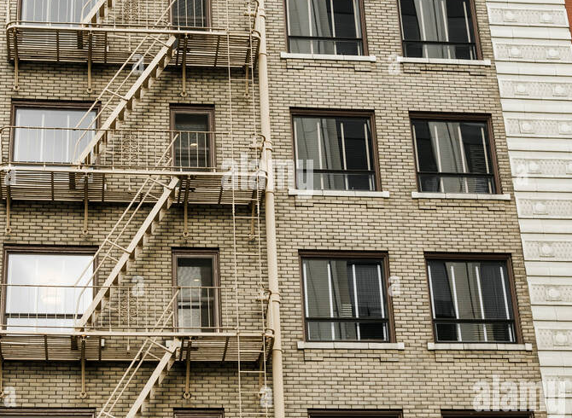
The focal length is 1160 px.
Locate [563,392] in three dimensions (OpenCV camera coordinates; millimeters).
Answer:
(5357, 3559, 22490)

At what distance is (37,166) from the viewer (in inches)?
894

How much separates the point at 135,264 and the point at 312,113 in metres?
5.23

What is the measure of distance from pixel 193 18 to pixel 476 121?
261 inches

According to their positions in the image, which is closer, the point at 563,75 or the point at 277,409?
the point at 277,409

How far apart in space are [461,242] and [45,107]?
9.06 m

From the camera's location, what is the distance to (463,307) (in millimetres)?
23361

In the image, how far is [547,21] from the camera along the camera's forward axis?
26.4 meters

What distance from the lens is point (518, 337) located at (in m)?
23.1

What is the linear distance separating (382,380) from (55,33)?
968cm

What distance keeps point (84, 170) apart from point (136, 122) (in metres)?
2.43

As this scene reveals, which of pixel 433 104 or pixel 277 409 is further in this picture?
pixel 433 104

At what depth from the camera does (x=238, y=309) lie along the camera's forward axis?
22.6m

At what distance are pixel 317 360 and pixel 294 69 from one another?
21.9 ft

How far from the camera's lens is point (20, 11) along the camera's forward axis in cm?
2505

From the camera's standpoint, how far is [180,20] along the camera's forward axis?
2563cm

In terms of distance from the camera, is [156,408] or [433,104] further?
[433,104]

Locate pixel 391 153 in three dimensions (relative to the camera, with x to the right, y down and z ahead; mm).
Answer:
(2233, -1166, 24610)

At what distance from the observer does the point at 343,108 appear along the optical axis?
2497cm

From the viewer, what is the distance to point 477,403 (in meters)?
22.3

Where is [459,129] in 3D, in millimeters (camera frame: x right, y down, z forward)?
(3775, -1735, 25279)
